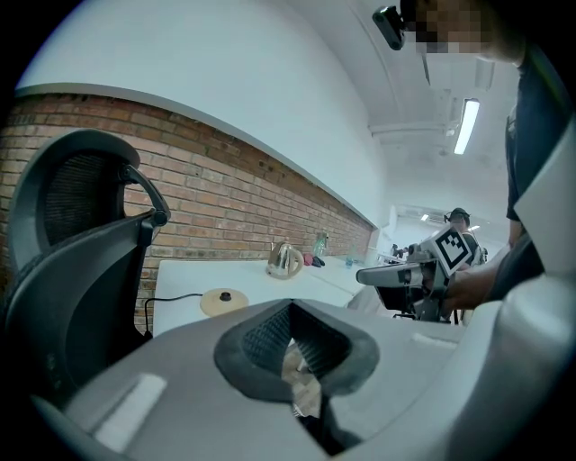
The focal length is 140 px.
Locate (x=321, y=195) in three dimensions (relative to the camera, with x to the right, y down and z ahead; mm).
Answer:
(309, -351, 1326)

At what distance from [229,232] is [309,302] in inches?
29.54

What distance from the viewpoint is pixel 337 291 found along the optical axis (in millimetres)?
685

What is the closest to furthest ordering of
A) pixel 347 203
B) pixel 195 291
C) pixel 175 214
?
pixel 195 291
pixel 175 214
pixel 347 203

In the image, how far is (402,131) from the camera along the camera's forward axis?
1.55 meters

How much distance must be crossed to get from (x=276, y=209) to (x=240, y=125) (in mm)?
573

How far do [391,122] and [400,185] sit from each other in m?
2.01

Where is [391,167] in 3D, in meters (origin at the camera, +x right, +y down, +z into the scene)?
(2.823, -1.759, 3.094)

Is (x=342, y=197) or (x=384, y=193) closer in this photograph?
(x=342, y=197)

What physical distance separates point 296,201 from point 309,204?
16.9cm

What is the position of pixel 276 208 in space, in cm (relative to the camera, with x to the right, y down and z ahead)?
(-10.3, -16.0, 96.5)

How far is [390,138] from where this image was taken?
2141mm

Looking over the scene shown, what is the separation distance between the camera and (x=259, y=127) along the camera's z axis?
0.60 metres

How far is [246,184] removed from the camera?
76.9 cm

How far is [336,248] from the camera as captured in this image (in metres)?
1.78

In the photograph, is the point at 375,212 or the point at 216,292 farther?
the point at 375,212

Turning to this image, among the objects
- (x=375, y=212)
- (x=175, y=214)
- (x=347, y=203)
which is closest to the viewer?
(x=175, y=214)

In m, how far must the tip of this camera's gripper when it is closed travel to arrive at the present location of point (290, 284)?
0.59

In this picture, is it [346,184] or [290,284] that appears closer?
[290,284]

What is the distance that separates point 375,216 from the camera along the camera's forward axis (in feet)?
8.68

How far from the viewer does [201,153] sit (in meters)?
0.56

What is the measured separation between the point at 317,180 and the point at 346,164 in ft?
1.83

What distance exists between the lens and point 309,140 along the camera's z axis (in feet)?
2.88

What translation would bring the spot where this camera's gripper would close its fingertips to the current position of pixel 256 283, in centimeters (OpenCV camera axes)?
(-17.1, 19.2, 48.8)

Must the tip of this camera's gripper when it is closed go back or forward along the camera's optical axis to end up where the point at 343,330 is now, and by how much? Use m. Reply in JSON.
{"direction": "back", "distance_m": 0.052}

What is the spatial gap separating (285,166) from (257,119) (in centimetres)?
40.2

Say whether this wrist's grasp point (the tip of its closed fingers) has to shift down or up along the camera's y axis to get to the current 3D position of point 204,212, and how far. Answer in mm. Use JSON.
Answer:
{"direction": "up", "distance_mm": 146}
